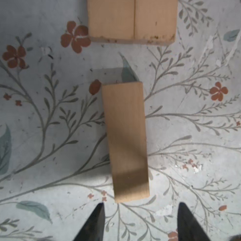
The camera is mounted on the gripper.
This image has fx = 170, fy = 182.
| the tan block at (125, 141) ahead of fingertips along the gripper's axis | 27 mm |
